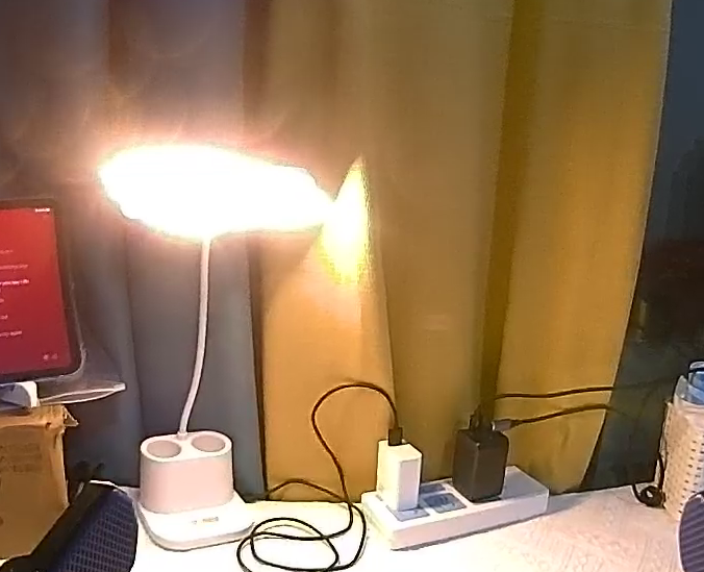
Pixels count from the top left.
- I'd like to know the distance between the surface at 631,547 and the surface at 148,368.
- ~19.8 inches
- I'd like to know the distance between the surface at 626,144 and the surface at 120,319.
- ~19.1 inches
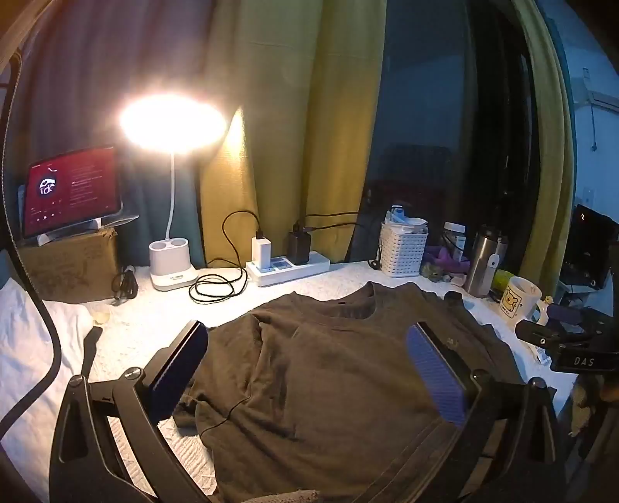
- I'd like to know the distance between the surface at 219,183 and the surface at 195,206.
- ~2.8 inches
- I'd like to know the distance between the surface at 204,263 and the surface at 250,360.
- ~12.9 inches
